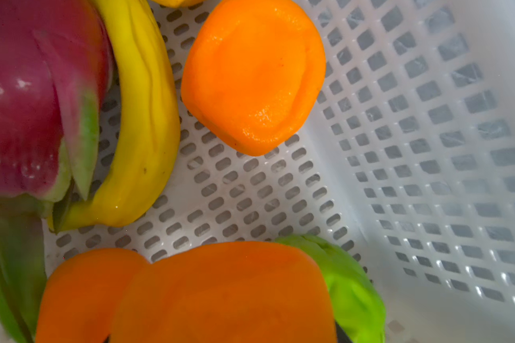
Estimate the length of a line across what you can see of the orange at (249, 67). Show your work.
True span ≈ 6.4 cm
Edge pixels: (195, 40), (315, 100)
Span in pixels = √((315 - 195)² + (100 - 40)²) = 134 px
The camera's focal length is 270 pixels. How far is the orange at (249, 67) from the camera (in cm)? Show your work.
Depth = focal length × true span / span in pixels = 270 × 6.4 / 134 = 12.9 cm
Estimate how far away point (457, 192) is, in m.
0.116
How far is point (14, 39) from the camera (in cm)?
9.7
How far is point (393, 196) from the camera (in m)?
0.147
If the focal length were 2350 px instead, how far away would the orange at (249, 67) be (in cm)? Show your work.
Depth = focal length × true span / span in pixels = 2350 × 6.4 / 134 = 112.2 cm
